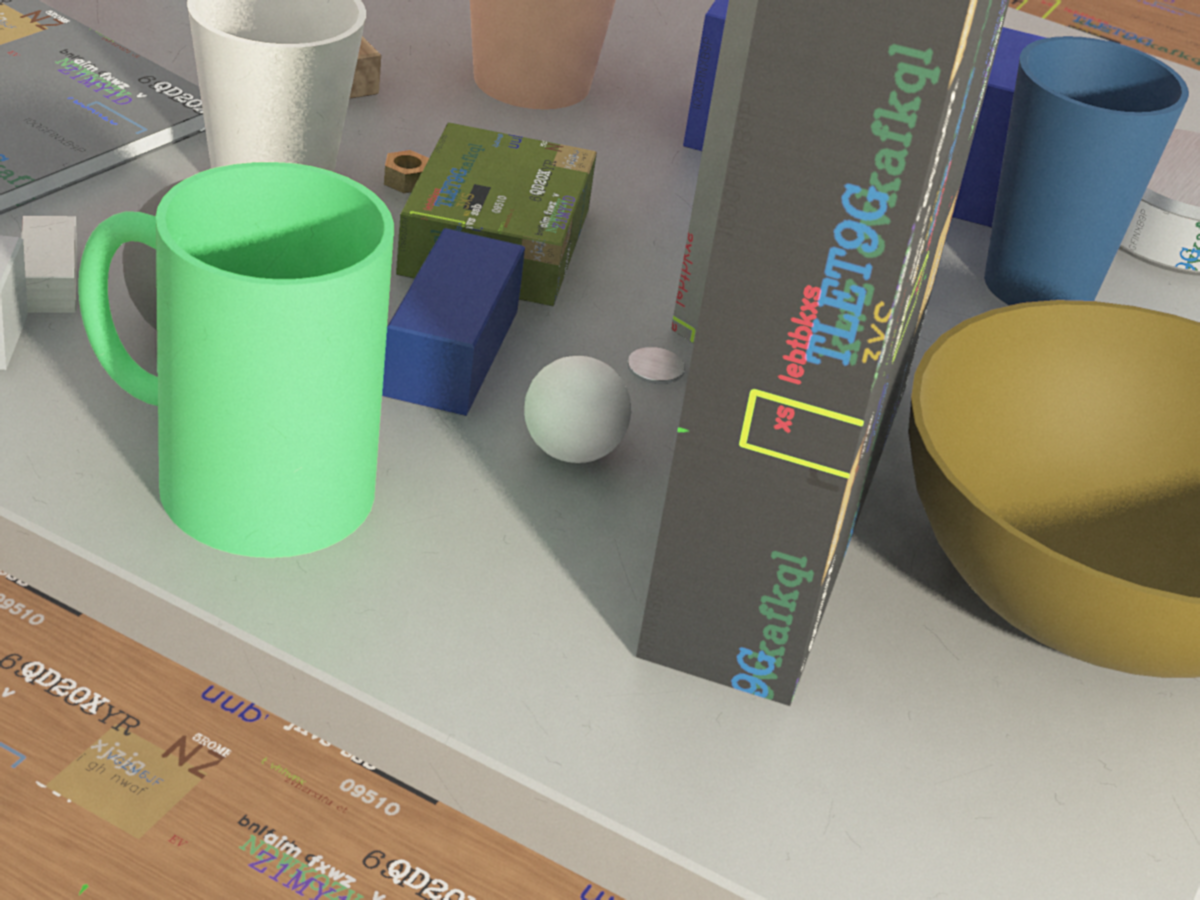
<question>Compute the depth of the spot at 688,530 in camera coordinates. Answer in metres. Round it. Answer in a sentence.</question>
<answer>The estimated depth of the spot at 688,530 from the camera is 0.63 meters.</answer>
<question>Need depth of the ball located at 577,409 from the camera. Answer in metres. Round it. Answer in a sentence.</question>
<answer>From where the picture was taken, the ball located at 577,409 is about 0.72 meters away.</answer>
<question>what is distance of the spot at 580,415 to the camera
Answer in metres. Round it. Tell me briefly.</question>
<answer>The spot at 580,415 sits 0.72 meters from the camera.</answer>
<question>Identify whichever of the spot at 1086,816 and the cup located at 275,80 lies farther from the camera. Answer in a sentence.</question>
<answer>Measured from the camera, the farther of the spot at 1086,816 and the cup located at 275,80 is the cup located at 275,80.</answer>
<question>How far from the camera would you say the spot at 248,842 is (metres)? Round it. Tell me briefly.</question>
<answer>The spot at 248,842 is at a depth of 1.55 meters.</answer>
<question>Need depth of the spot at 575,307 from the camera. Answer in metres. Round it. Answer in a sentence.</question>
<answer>Looking through the camera, the spot at 575,307 is about 0.83 meters away.</answer>
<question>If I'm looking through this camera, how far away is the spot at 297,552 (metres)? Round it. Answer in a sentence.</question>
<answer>In this image, the depth of the spot at 297,552 is roughly 0.68 meters.</answer>
